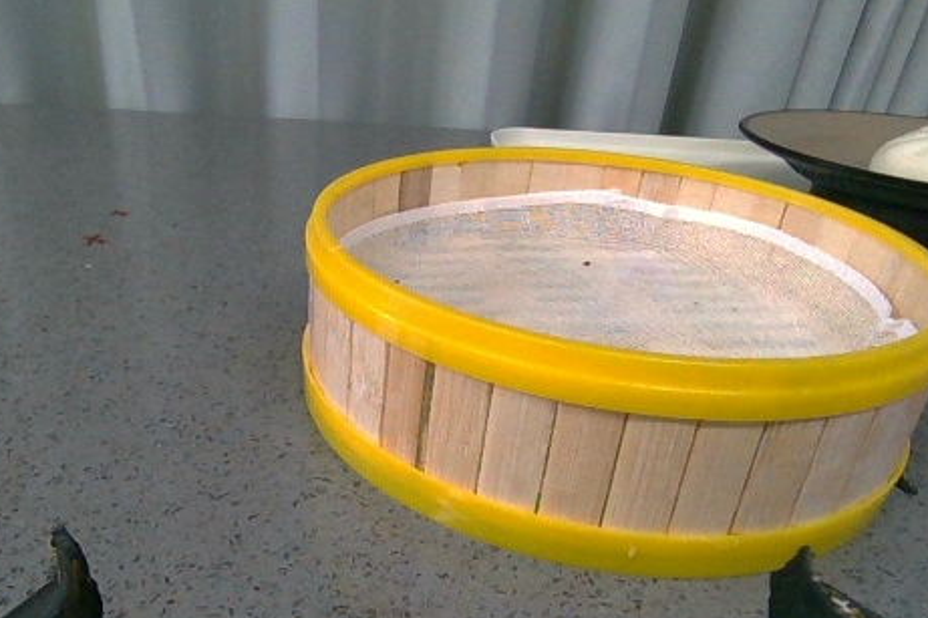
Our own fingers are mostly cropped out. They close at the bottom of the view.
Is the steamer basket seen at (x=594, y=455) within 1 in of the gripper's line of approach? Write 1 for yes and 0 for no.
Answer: 0
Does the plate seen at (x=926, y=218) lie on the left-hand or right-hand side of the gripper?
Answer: Right
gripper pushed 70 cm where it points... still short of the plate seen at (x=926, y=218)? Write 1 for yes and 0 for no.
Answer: 0
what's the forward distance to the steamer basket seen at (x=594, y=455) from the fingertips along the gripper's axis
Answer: 0.099 m
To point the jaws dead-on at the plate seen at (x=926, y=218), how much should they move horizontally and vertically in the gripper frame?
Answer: Right 0.259 m / down 0.032 m
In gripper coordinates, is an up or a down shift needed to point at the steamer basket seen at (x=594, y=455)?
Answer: Down
